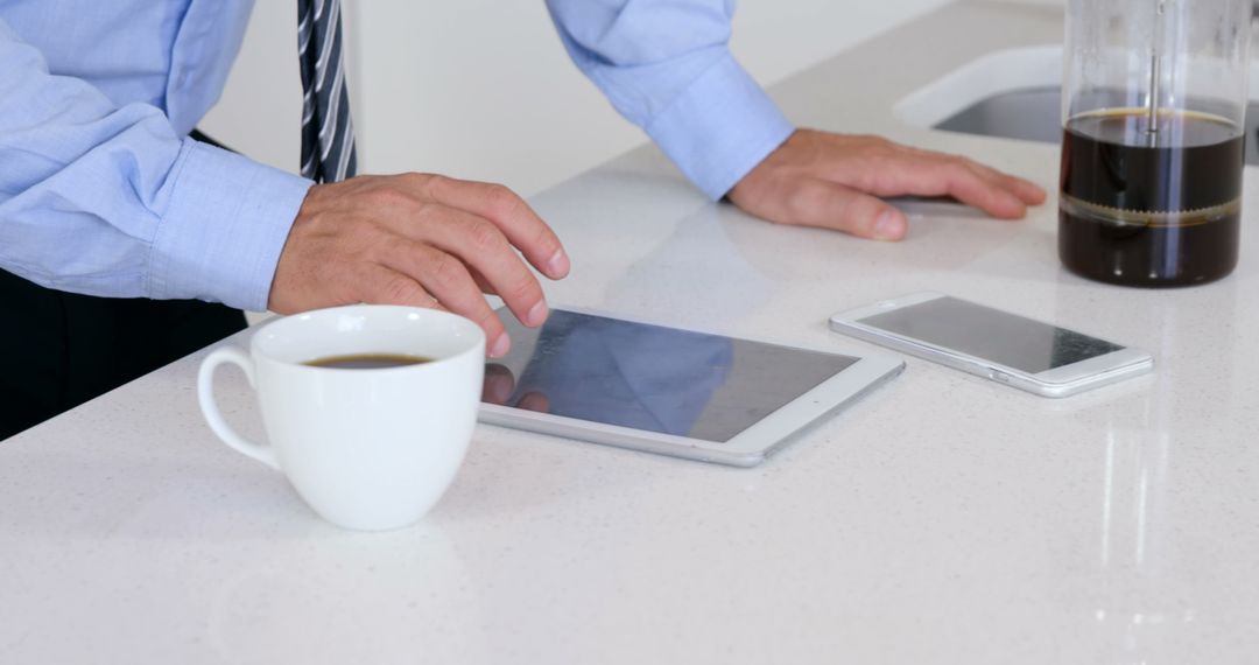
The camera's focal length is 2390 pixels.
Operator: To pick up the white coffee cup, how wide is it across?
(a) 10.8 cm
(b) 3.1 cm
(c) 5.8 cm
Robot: (a)
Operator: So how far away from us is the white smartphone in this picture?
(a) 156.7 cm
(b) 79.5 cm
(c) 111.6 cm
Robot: (c)
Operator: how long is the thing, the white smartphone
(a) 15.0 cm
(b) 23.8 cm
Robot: (a)
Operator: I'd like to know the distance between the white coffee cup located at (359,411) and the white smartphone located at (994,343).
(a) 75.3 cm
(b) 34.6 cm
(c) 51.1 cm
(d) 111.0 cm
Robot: (b)
